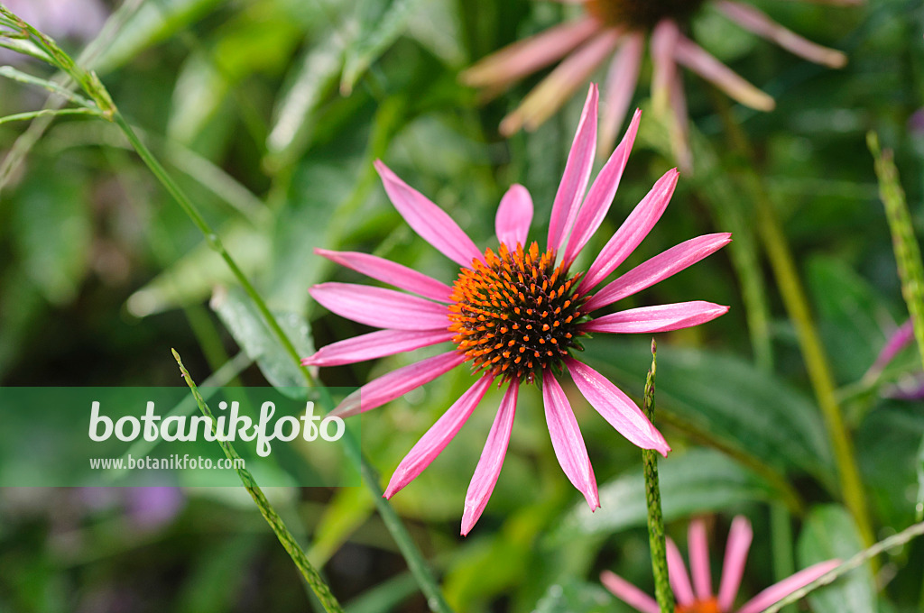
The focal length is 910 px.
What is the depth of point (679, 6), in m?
0.284
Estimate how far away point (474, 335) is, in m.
0.206
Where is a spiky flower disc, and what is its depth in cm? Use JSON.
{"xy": [515, 312], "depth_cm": 20.3}
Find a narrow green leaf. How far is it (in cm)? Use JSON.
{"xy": [677, 491], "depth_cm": 25.7}
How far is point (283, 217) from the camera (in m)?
0.325
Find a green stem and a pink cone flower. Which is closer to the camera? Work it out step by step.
Green stem: pixel (805, 330), depth ≈ 26.0 cm
Pink cone flower: pixel (513, 314), depth ≈ 20.5 cm
Compare the depths: 20.5 < 26.0
Closer: pink cone flower
